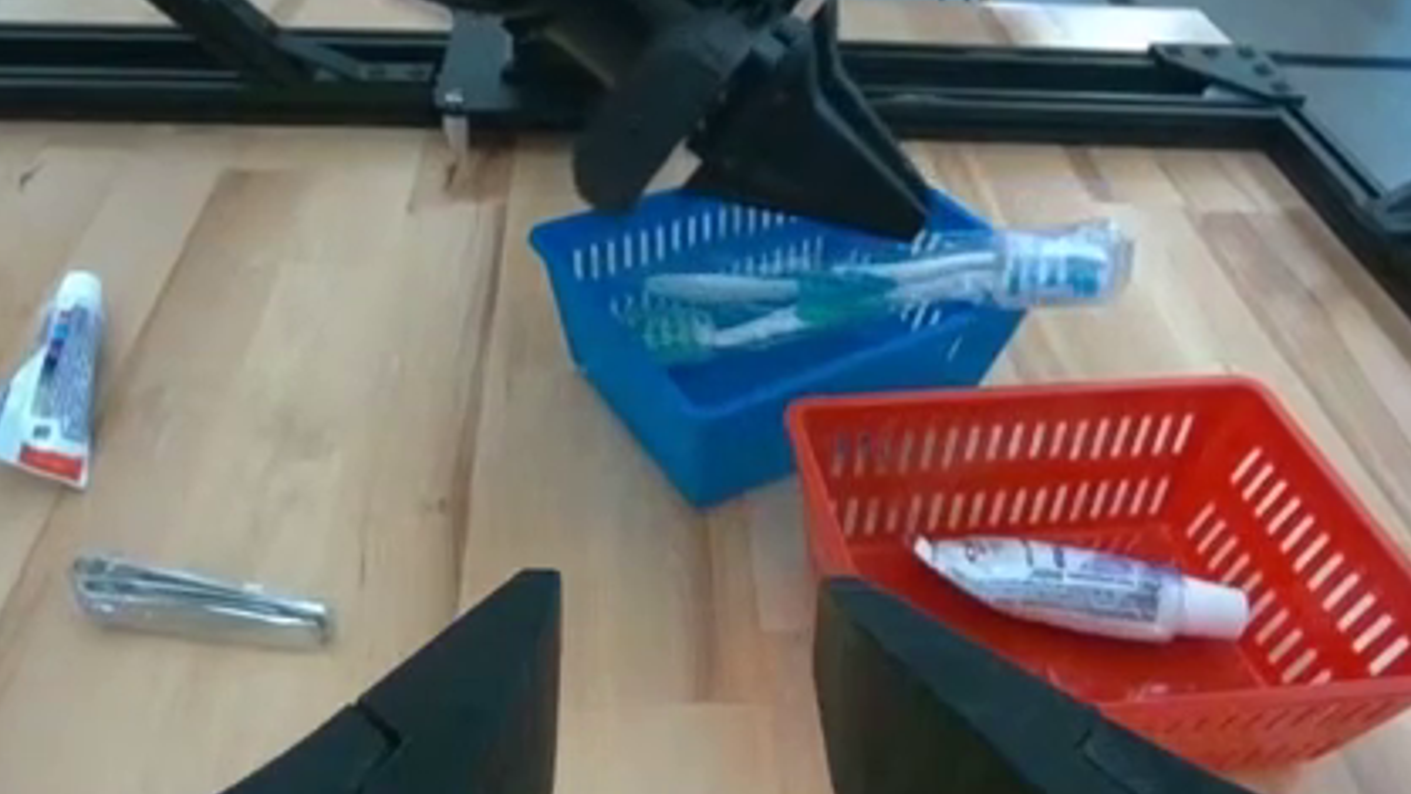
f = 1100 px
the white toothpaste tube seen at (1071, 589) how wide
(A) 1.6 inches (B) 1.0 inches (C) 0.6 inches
B
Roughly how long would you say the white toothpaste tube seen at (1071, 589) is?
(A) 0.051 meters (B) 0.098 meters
B
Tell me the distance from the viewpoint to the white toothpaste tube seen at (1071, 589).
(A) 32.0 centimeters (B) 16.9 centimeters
A
